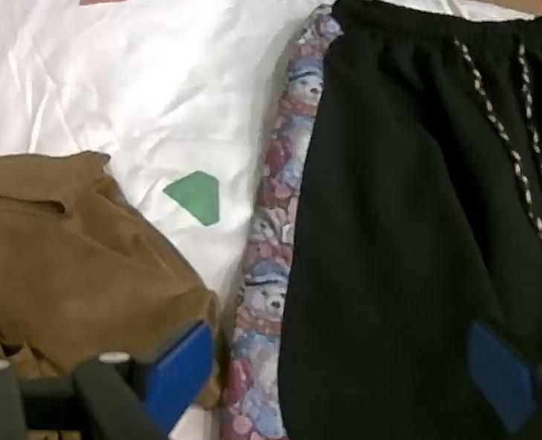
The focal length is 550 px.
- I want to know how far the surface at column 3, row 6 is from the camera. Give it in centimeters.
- 47.8 centimeters
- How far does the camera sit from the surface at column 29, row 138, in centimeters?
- 45.9 centimeters
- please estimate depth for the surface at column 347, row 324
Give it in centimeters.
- 37.1 centimeters
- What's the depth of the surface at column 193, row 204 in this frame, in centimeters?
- 43.3 centimeters
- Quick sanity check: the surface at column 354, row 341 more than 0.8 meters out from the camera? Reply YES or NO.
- NO
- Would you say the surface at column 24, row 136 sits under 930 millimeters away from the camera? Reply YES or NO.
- YES
